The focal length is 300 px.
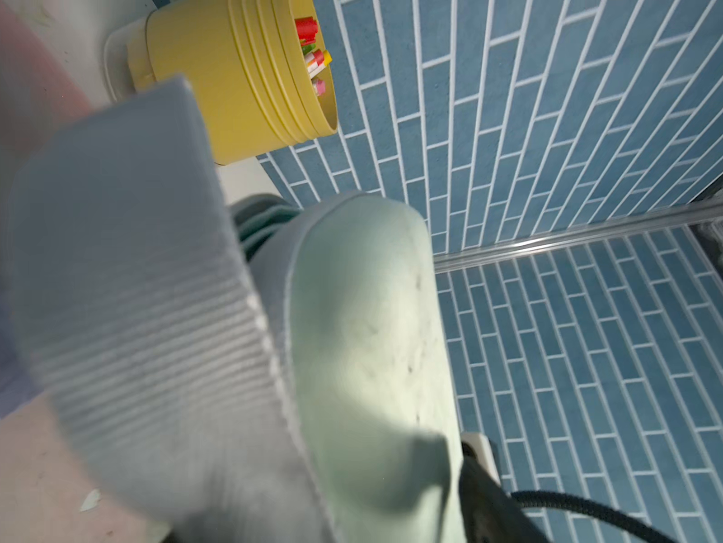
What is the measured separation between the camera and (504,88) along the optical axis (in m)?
0.440

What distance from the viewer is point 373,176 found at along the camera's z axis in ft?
1.822

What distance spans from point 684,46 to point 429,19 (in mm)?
336

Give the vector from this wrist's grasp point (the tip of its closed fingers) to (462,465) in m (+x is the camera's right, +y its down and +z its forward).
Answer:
(0.033, -0.002, -0.004)

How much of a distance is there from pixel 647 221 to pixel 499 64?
23.32 inches

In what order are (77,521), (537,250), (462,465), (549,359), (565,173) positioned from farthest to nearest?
(537,250) → (549,359) → (565,173) → (77,521) → (462,465)

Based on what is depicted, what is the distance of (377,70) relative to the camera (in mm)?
403

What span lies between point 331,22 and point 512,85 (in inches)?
10.03

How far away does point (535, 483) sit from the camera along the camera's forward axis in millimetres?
582

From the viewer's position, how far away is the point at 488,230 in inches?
28.88

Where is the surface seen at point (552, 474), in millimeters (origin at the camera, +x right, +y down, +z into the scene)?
(375, 372, 583)

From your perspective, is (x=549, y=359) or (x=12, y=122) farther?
(x=549, y=359)

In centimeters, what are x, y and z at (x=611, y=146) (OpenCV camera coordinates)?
(42.7, -19.8, 54.8)

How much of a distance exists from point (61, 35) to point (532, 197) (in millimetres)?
705

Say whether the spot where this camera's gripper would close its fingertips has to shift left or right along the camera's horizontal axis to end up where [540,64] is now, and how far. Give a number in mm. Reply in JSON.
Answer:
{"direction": "right", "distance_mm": 234}

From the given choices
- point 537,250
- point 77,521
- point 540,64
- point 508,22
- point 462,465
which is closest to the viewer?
point 462,465

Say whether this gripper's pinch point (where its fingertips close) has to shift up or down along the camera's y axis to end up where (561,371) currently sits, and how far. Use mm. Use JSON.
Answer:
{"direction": "down", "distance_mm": 147}

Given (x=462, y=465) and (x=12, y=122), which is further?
(x=12, y=122)

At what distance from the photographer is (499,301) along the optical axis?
74.6 cm

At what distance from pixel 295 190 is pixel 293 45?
364mm

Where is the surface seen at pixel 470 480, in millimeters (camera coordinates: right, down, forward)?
(29, 53, 80)

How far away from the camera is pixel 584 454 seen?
58.7 centimetres

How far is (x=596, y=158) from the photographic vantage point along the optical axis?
1.859 ft

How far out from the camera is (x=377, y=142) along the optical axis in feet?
1.626

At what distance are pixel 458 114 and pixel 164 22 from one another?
378 mm

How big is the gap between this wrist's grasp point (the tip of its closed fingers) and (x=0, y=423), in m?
0.179

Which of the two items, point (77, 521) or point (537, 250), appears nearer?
point (77, 521)
